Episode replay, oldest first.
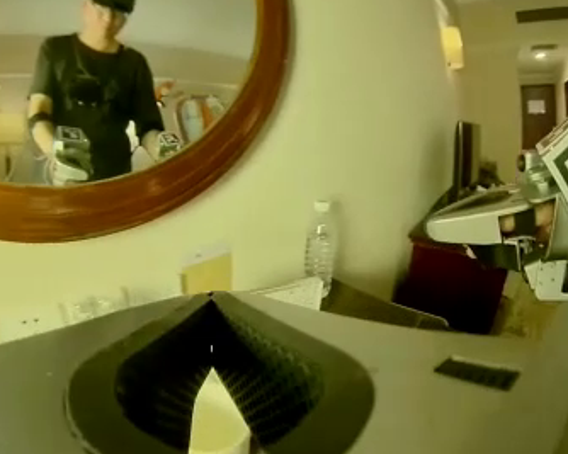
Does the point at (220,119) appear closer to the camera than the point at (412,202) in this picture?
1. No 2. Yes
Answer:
2.
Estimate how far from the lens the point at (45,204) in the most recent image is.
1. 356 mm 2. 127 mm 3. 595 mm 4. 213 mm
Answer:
4.
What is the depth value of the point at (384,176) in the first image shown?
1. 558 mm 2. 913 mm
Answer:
2.
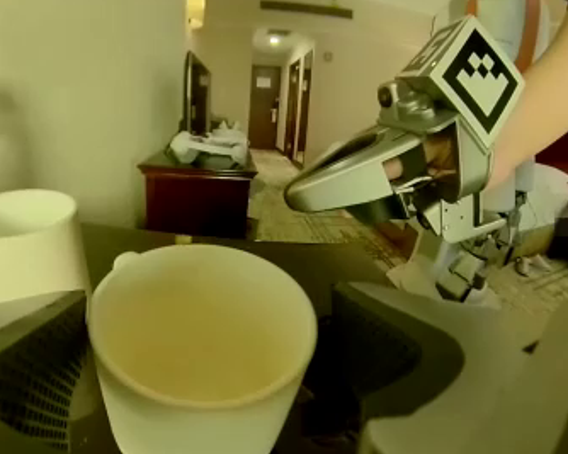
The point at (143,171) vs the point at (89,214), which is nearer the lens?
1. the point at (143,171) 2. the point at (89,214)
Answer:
2.
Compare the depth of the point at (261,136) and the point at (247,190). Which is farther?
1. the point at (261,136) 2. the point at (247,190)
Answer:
1.
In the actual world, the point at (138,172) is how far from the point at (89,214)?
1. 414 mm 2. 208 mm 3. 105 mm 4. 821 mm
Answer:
1.
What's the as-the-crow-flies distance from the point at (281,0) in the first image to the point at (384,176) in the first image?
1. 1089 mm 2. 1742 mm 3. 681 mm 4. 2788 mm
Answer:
3.
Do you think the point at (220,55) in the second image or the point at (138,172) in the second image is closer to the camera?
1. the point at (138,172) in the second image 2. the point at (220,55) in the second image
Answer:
1.
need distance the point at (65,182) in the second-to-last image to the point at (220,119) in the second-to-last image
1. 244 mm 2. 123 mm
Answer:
1.
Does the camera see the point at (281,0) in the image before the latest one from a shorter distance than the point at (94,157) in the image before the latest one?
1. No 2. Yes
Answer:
1.
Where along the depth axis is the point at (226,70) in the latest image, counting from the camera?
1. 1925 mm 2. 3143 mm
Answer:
2.
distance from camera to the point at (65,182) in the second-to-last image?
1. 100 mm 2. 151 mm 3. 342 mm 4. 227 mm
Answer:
4.
